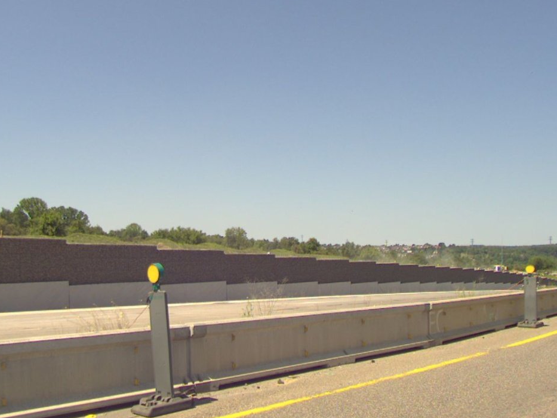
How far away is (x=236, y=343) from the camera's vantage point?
24.4ft

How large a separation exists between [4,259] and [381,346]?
34.1 metres

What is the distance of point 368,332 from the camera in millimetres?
9764

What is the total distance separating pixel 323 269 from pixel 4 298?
4716 cm

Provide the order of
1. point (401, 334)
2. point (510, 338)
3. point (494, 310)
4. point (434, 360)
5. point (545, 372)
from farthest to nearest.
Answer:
1. point (494, 310)
2. point (510, 338)
3. point (401, 334)
4. point (434, 360)
5. point (545, 372)

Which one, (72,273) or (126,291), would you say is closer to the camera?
(72,273)

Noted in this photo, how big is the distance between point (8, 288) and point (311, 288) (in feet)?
142

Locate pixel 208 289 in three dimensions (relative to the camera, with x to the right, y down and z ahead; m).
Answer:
(-6.74, 7.39, 56.09)

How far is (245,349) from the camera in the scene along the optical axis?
754 cm

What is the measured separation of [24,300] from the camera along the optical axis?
126ft

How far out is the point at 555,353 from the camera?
35.0ft

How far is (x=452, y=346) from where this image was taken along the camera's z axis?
1126 cm

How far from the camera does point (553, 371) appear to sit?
344 inches

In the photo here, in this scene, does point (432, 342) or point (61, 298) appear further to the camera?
point (61, 298)

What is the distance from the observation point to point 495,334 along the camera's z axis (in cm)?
1329

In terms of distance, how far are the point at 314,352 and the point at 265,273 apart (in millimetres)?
57180

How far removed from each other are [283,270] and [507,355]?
59072 millimetres

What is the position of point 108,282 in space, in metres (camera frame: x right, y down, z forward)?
(-13.42, 5.51, 45.42)

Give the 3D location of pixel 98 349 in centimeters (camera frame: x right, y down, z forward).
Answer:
(-188, 140, 592)

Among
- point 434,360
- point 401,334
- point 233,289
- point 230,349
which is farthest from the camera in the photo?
point 233,289

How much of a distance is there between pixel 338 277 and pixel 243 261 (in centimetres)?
2280

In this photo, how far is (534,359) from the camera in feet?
31.8

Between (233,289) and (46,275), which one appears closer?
(46,275)
